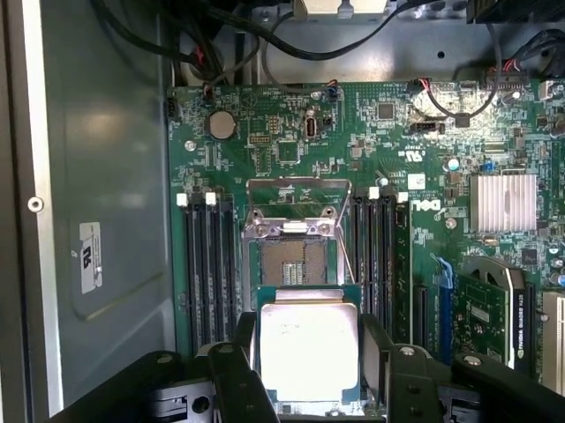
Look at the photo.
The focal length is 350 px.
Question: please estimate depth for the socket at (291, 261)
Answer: 25.8cm

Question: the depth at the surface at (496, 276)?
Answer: 20.9cm

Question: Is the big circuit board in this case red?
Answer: No, the big circuit board is green.

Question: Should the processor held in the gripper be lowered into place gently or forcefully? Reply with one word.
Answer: Gently

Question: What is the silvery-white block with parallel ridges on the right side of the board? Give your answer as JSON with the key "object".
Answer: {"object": "heatsink"}

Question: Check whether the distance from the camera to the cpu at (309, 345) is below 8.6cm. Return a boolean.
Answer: False

